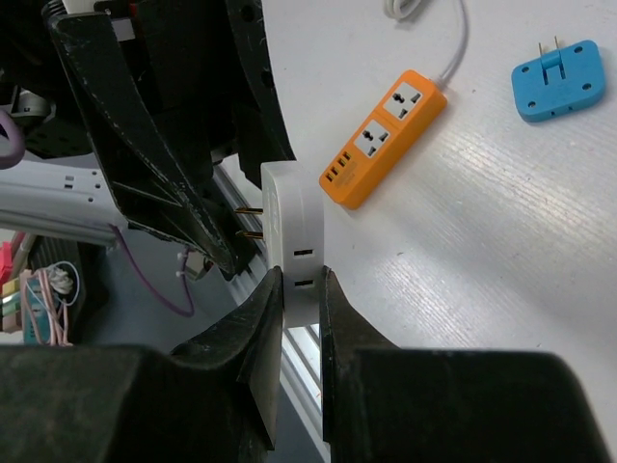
To grasp the orange power strip, what opening width is needed? Answer in millimetres. Roughly is fine. Don't use digits.
Fifty-six millimetres

What distance separates the blue plug at column 562, row 82 from the orange power strip at column 415, row 100? Answer in millimetres. Roughly is fine. Don't use digits.
One hundred twenty-eight millimetres

What is the length of the orange power strip at its widest or tallest, whichever is longer? Answer in millimetres. Roughly is fine. Don't use digits.
One hundred fifty-seven millimetres

Which one's further back, the blue plug or the white plug adapter at column 292, row 217?
The blue plug

please estimate depth for the orange power strip
Answer in millimetres. Roughly is fine. Don't use digits.
Three hundred eighty-six millimetres

